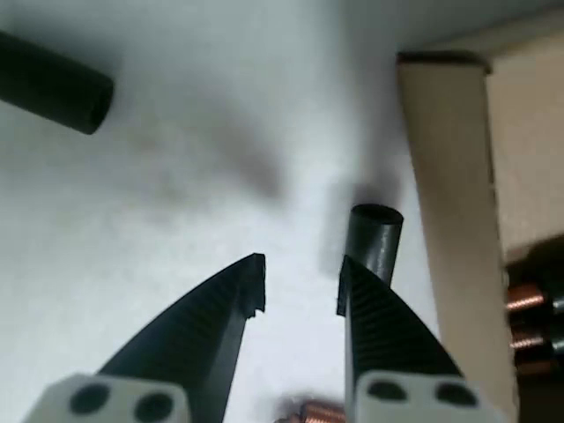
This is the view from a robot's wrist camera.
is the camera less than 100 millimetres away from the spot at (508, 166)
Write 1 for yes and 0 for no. 0
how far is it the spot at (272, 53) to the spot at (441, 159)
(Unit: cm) 5.9 centimetres.
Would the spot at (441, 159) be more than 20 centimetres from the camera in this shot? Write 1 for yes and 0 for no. 0
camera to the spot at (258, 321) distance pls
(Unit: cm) 15.3 centimetres.
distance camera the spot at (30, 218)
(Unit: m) 0.132 metres.
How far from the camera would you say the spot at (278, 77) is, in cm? 12.1 centimetres.
